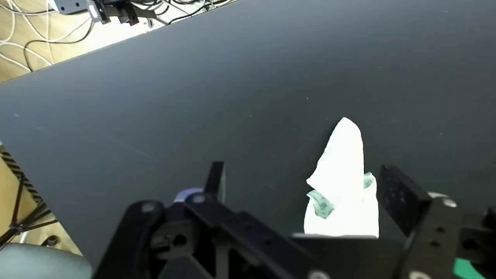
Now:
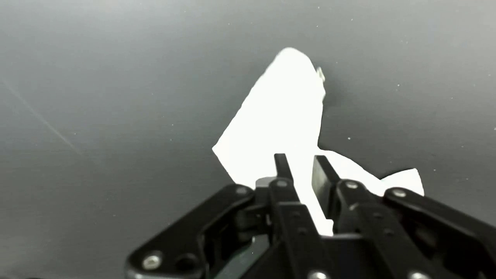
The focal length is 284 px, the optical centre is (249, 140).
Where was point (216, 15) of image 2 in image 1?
[213, 58]
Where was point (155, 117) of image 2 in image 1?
[196, 124]
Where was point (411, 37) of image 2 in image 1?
[318, 36]
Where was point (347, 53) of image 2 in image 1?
[289, 55]
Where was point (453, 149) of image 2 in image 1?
[363, 85]
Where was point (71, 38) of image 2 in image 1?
[136, 97]
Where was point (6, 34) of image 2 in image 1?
[96, 107]
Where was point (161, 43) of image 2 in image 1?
[187, 83]
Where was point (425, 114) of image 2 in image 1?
[341, 72]
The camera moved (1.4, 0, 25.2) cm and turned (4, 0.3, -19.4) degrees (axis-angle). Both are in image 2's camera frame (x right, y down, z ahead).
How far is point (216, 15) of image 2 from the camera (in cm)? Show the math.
In image 1: (213, 58)
Lens distortion: small
Corrected for the turn = (213, 58) rotated by (-4, -0.3, 19.4) degrees = (238, 71)
Parallax in y = 71 - 15 = 56 px
Pixels from centre = 71 - 140 = -69 px
Depth = (focal length · move down - pixels from centre · move ahead) / parallax = (284 · 0 - (-69) · 25.2) / 56 = (0 - (-1738.8)) / 56 = 1738.8 / 56 = 31.1 cm
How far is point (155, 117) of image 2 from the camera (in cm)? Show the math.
In image 1: (196, 124)
Lens distortion: small
Corrected for the turn = (196, 124) rotated by (-4, -0.3, 19.4) degrees = (200, 127)
Parallax in x = 200 - 155 = 45 px
Pixels from centre = 200 - 249 = -49 px
Depth = (focal length · move right - pixels from centre · move ahead) / parallax = (284 · 1.4 - (-49) · 25.2) / 45 = (397.6 - (-1234.8)) / 45 = 1632.4 / 45 = 36.3 cm
